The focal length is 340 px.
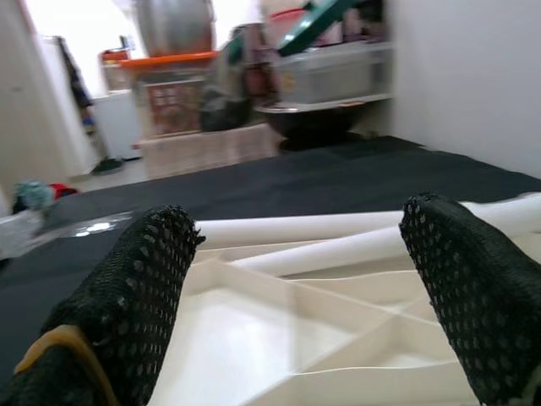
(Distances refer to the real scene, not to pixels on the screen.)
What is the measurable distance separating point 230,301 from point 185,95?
1.056m

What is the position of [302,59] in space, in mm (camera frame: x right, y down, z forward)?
(85, -368, 899)

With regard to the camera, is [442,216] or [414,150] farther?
[414,150]

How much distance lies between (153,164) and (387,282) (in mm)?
1121

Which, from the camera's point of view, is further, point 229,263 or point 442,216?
point 229,263

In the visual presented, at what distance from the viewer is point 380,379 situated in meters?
0.216

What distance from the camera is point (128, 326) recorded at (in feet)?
0.206

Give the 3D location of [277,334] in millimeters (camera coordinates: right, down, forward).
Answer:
(6, 109, 276)

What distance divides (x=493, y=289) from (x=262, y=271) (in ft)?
0.932

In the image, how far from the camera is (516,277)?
61 millimetres

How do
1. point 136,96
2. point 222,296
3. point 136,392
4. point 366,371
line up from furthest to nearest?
point 136,96 > point 222,296 > point 366,371 > point 136,392

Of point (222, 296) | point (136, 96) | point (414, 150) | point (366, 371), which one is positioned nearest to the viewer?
point (366, 371)

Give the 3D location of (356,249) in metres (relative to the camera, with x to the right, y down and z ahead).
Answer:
(0.085, 0.050, 0.336)

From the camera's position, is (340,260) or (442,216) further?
(340,260)

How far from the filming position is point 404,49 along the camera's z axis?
2.882ft

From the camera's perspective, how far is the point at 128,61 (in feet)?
3.800

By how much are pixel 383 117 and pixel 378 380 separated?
91.5cm

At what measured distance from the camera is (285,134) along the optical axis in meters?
1.041

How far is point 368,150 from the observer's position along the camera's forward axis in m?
0.789

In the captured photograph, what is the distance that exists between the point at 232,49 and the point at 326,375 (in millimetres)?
1192

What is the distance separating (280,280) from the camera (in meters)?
0.313

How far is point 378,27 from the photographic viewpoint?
0.920 metres

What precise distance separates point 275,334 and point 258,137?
3.489 feet
